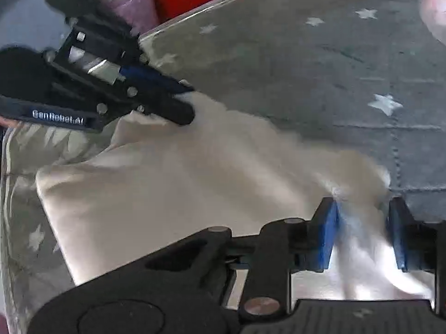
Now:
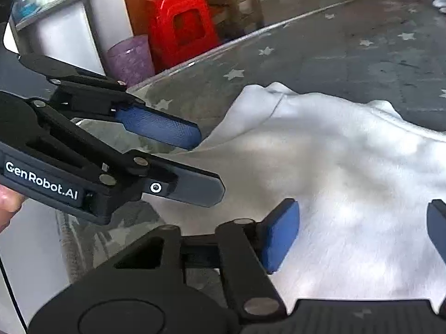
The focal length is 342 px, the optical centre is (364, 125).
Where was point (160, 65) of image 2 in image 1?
[163, 14]
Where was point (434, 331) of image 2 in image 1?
on the gripper
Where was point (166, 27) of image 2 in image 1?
out of view
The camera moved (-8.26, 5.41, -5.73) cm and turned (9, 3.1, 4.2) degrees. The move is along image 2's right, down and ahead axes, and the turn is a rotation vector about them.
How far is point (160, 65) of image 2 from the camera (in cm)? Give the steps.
Match in image 1: (163, 14)
Lens distortion: too large to triangulate
Estimated depth: about 158.5 cm
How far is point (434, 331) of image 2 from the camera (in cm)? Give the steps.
Match in image 1: it moves with the camera, so can't triangulate
Estimated depth: about 4.9 cm
